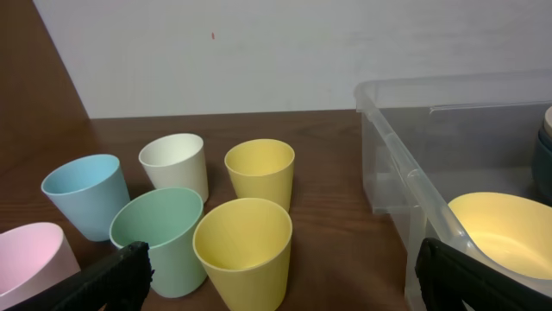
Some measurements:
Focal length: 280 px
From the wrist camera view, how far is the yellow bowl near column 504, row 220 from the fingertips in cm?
About 28.0cm

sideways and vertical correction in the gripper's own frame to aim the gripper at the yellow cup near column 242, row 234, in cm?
Left 3.1cm, down 10.4cm

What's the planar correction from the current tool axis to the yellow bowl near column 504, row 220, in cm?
Right 22.0cm, down 10.1cm

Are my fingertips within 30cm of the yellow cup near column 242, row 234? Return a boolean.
True

